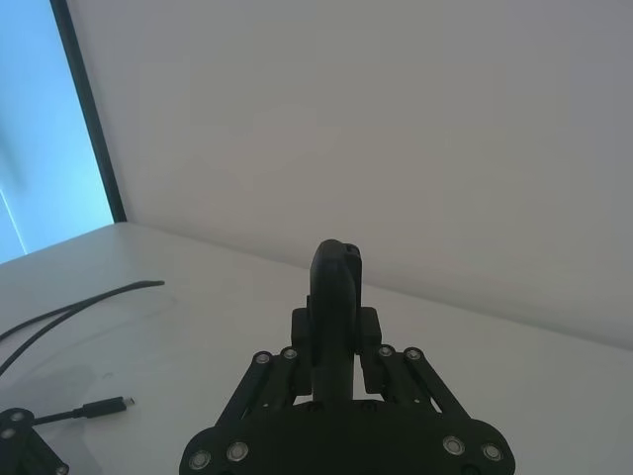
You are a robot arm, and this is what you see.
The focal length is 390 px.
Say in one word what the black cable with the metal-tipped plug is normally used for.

Charging

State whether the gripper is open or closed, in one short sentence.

The gripper is closed.

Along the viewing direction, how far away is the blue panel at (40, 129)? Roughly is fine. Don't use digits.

eighty-eight centimetres

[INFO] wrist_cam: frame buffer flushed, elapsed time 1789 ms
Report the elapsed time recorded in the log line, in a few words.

1789 ms

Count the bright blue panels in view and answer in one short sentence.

There is one bright blue panel.

